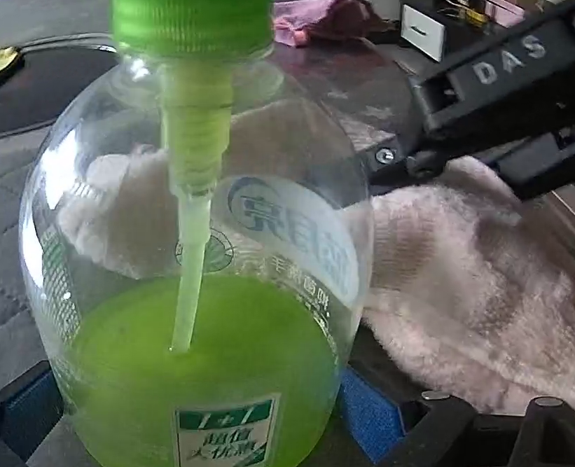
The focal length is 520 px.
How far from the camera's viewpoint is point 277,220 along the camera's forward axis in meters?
0.097

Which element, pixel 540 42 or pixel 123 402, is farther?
pixel 540 42

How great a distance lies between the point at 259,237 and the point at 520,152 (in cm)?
16.7

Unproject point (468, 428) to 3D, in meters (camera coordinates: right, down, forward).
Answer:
(0.036, 0.037, 0.091)

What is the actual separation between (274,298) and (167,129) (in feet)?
0.122

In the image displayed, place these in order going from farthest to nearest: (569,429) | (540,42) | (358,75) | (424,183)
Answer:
1. (358,75)
2. (424,183)
3. (540,42)
4. (569,429)

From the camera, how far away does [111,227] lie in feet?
0.298

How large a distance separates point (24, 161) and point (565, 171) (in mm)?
290

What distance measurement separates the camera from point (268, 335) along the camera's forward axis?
97 millimetres

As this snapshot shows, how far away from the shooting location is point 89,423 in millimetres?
108

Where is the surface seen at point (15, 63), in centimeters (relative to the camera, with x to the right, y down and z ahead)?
(-26.5, -17.3, 44.7)

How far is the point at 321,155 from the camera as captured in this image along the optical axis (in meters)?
0.104

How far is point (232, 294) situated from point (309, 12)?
457 millimetres

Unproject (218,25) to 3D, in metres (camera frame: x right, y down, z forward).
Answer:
(-0.011, -0.035, 0.082)

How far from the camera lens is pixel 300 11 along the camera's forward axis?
0.493m

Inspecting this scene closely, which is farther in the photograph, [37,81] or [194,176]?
[37,81]

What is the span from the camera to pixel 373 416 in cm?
11.3

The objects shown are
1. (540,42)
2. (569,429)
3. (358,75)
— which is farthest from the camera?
(358,75)

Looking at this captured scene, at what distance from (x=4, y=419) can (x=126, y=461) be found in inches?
1.25

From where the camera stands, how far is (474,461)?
9.1 centimetres

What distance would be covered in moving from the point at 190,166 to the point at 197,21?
0.084ft

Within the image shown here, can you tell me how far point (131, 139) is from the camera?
3.59 inches

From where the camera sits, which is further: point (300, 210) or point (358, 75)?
point (358, 75)
